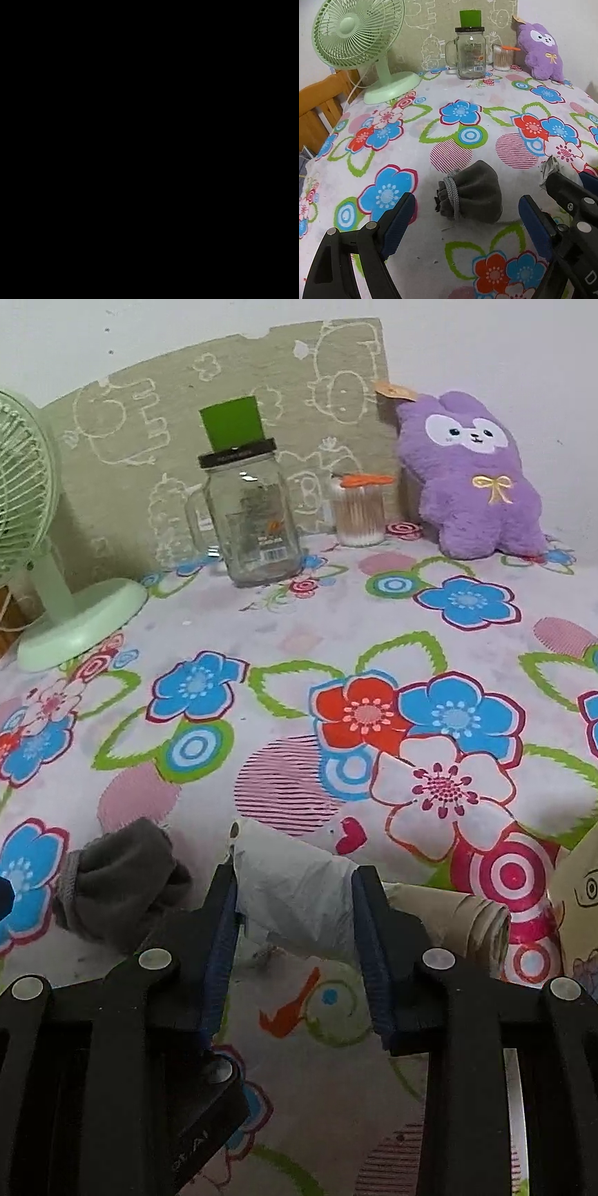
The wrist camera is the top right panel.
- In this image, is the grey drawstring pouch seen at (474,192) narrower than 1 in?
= no
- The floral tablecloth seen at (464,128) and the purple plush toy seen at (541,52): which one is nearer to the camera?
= floral tablecloth
